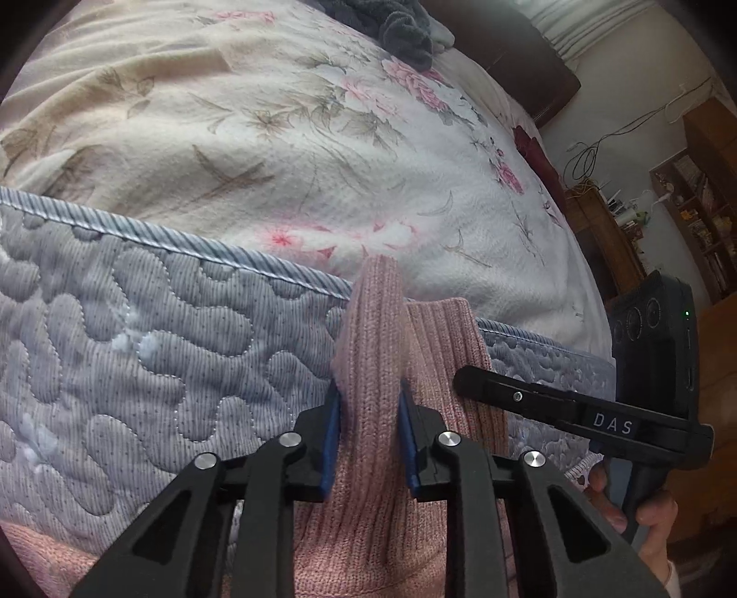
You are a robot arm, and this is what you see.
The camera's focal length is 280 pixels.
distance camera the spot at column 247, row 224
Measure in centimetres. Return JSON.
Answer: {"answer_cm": 12.3}
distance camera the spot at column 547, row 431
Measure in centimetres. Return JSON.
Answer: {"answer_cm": 22.3}
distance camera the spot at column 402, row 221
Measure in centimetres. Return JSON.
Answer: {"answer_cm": 19.9}
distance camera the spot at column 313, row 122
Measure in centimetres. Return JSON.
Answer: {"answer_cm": 18.4}
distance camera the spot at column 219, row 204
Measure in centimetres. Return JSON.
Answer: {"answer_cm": 11.5}
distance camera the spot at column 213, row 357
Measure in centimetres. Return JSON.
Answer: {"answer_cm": 9.6}
